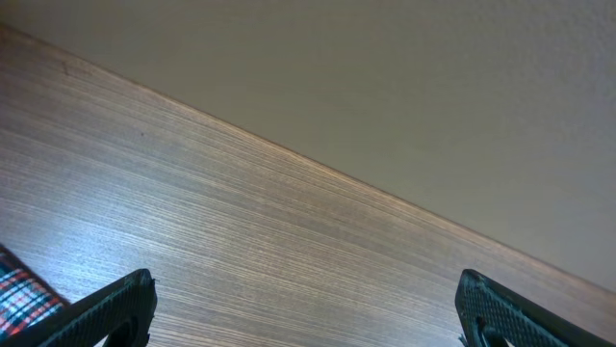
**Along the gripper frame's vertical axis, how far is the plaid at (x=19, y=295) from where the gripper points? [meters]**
The gripper should go 0.156 m down.

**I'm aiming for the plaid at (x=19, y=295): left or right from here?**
My answer: left.

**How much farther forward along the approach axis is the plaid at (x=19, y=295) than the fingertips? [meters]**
Roughly 0.138 m ahead of the tips.

